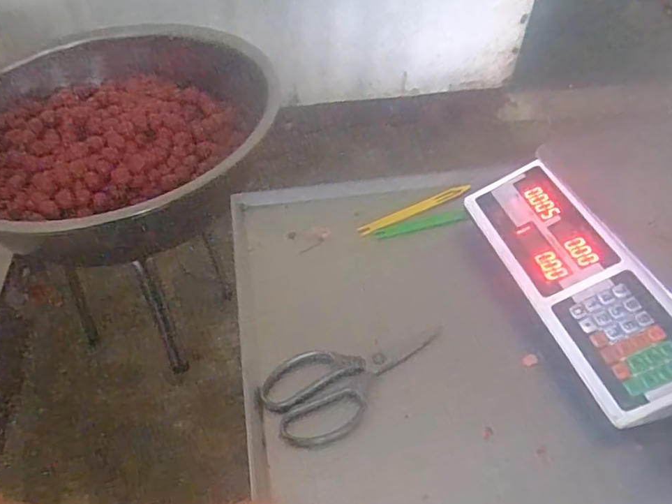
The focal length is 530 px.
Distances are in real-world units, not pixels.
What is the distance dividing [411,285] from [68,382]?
1.083 m

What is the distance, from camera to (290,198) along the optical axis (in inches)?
28.50

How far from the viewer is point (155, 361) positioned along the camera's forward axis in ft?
4.574

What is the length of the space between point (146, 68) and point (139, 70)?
0.064 ft

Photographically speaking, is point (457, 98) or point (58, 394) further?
point (457, 98)

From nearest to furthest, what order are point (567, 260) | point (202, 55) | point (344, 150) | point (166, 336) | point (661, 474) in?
point (661, 474)
point (567, 260)
point (202, 55)
point (166, 336)
point (344, 150)

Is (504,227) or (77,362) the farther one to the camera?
(77,362)

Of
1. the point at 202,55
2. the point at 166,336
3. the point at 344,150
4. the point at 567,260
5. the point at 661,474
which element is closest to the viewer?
the point at 661,474

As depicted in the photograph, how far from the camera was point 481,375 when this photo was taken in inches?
22.07

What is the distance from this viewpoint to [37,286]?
136.6 cm

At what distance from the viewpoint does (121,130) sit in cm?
104.4

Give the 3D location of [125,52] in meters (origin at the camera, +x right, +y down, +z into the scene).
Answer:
(-0.493, -0.466, 1.230)

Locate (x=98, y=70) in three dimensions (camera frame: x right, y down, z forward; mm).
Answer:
(-582, -445, 1283)

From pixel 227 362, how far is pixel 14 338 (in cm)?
54.9

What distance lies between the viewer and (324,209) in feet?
2.322

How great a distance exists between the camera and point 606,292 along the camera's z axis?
56.0 centimetres

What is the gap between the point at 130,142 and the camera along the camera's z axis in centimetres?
102.7

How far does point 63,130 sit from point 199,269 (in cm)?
56.2

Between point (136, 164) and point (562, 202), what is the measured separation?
0.752 metres

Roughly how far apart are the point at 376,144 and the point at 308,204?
4.803 ft

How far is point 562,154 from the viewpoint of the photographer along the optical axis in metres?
2.196

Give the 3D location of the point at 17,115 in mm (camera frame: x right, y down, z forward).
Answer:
(-670, -287, 1096)

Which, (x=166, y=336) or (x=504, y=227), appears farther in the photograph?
(x=166, y=336)
